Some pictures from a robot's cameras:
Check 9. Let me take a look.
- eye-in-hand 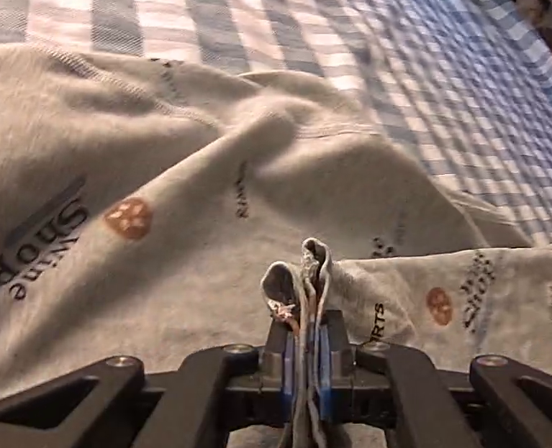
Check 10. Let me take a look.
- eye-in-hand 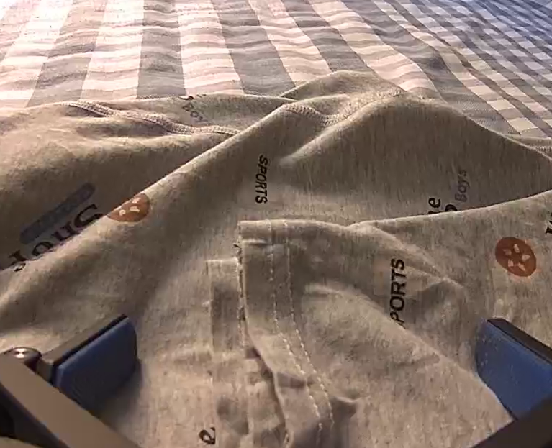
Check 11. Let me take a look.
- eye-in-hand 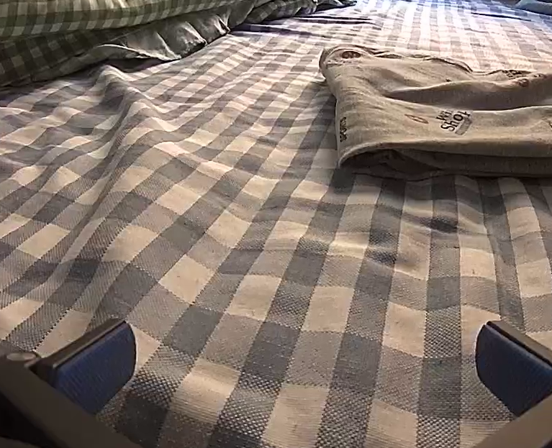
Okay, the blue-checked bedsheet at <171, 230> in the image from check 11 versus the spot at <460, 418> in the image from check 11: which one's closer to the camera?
Pretty sure it's the spot at <460, 418> in the image from check 11.
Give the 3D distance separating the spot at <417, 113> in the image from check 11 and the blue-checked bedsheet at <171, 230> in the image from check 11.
It comes to 20.1cm.
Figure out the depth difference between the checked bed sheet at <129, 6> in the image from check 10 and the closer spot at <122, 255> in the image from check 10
It's 23.8cm deeper.
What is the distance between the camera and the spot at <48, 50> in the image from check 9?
Around 17.2cm.
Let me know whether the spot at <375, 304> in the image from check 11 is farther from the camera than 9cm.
Yes.
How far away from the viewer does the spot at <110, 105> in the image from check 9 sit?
It's about 18.3cm away.
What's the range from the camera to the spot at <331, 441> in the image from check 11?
It's roughly 15.0cm from the lens.
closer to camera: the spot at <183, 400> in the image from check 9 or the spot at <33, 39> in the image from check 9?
The spot at <183, 400> in the image from check 9 is nearer the lens.
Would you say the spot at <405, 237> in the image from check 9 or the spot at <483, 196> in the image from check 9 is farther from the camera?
The spot at <483, 196> in the image from check 9 is the more distant one.
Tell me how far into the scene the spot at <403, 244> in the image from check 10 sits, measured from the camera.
Its depth is about 17.5cm.
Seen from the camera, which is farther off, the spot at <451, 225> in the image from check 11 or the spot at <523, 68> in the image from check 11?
The spot at <523, 68> in the image from check 11, it's more distant.
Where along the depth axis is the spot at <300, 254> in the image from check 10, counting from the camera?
Roughly 16.8cm from the viewpoint.
